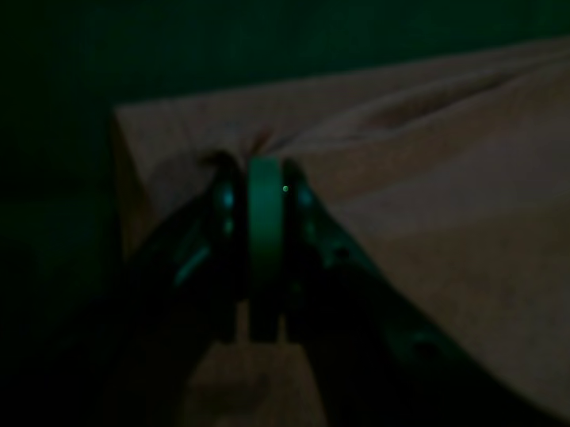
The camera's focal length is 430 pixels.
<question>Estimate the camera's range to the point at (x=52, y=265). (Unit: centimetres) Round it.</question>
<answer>It's about 16cm away.</answer>
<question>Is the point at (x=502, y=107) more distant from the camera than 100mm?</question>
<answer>Yes</answer>
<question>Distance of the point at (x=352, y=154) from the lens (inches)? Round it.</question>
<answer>Maybe 7in.</answer>
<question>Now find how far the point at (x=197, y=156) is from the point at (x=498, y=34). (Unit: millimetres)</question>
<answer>Roughly 149mm in a straight line.</answer>
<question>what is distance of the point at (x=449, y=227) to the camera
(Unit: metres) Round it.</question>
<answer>I'd estimate 0.19m.</answer>
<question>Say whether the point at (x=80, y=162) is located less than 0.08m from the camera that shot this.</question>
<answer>No</answer>
